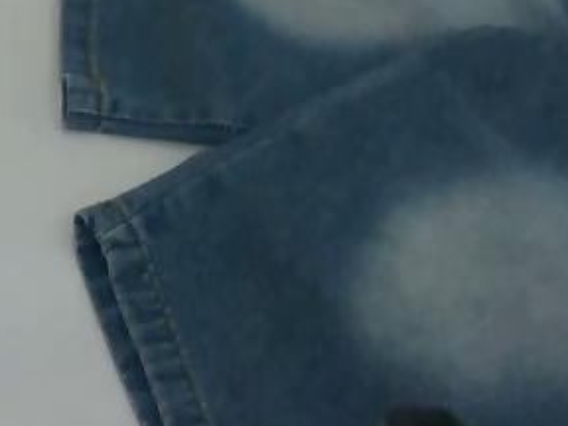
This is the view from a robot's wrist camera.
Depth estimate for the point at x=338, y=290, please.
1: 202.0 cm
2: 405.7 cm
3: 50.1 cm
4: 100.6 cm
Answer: 3: 50.1 cm
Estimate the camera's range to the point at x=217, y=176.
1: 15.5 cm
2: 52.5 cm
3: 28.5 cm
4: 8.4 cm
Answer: 2: 52.5 cm
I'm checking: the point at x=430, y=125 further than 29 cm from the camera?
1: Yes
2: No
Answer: 1: Yes
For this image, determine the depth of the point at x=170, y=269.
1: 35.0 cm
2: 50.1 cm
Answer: 2: 50.1 cm
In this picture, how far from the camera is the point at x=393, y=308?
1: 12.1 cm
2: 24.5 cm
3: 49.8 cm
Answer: 3: 49.8 cm
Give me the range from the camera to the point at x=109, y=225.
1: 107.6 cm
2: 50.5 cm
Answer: 2: 50.5 cm
